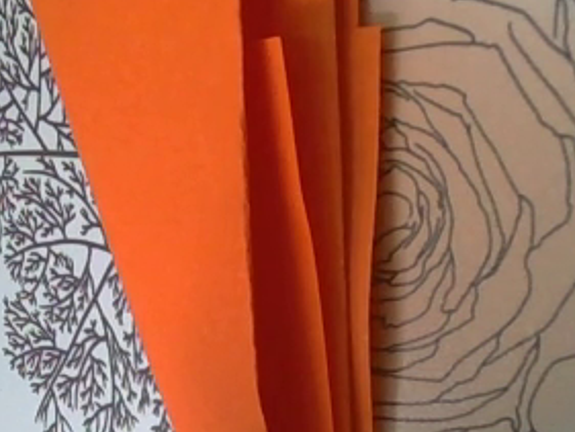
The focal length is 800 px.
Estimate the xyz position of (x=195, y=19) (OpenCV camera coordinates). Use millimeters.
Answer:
(-9, -19, 80)

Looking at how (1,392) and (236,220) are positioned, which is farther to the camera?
(1,392)

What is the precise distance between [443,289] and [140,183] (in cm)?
3.5

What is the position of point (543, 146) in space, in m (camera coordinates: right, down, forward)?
(0.020, -0.005, 0.065)

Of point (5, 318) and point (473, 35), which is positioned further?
point (5, 318)

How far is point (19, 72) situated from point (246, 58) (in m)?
0.045

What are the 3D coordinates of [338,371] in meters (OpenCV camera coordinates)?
(0.005, 0.015, 0.075)

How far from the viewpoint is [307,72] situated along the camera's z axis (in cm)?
7.3

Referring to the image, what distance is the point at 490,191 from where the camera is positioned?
0.222ft

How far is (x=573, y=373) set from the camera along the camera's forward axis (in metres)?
0.064

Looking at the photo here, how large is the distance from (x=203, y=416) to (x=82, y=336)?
27mm

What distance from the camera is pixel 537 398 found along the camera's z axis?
2.60 inches

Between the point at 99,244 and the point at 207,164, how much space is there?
26 millimetres

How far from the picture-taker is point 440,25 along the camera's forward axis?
6.9 centimetres

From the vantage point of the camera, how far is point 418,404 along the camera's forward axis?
7.3 cm

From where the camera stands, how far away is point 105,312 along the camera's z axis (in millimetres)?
101

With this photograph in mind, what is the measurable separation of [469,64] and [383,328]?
2.4 cm

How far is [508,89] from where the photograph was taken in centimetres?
6.6

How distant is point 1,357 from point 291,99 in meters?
0.070

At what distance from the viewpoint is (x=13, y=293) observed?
11.4cm

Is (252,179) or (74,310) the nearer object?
(252,179)
